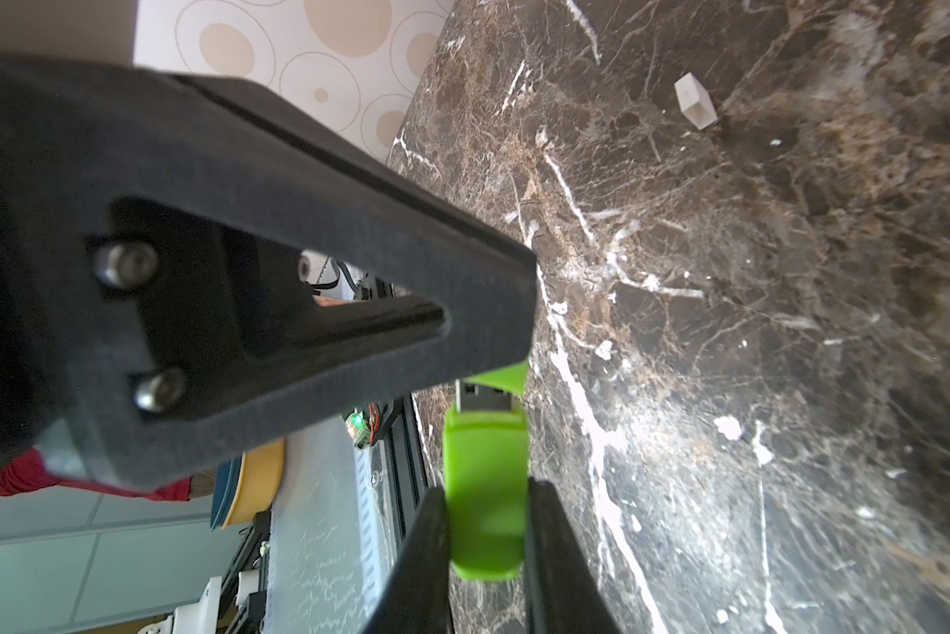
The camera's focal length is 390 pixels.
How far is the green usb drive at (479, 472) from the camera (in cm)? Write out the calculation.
Physical size ≈ 1.8 cm
Endpoints: (444, 472), (528, 472)
Size in the image = 528 − 444 = 84 px
Depth = focal length × physical size / size in the image = 390 × 1.8 / 84 = 8.4 cm
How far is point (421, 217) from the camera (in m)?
0.066
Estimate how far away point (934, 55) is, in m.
0.122
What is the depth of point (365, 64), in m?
0.538
